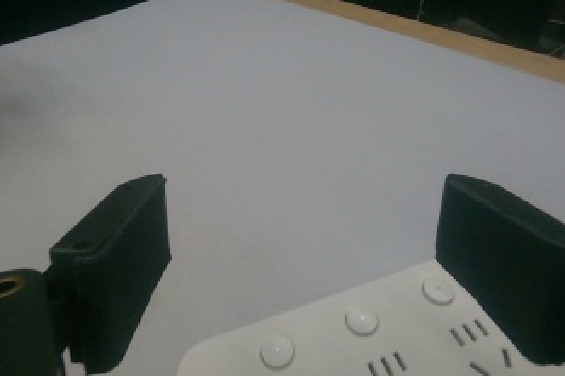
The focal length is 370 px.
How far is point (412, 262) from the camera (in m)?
0.224
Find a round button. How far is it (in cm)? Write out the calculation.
Location: (278, 349)
Endpoints: (261, 352), (293, 352)
Size in the image = 293 - 261 = 32 px
Real size ≈ 1.4 cm
Depth = focal length · real size / size in the image = 370 · 1.4 / 32 = 16.2 cm
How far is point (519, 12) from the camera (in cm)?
156.1
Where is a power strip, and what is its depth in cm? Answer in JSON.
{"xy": [404, 327], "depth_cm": 16.5}
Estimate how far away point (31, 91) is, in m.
0.415
